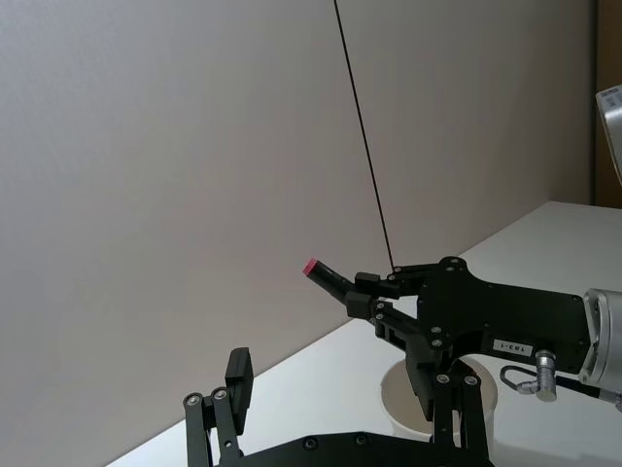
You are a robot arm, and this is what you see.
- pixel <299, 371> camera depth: 51.6 centimetres.
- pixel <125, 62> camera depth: 39.3 centimetres.
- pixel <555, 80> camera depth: 71.9 centimetres.
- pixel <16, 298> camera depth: 38.3 centimetres.
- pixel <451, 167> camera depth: 64.0 centimetres.
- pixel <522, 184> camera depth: 73.6 centimetres.
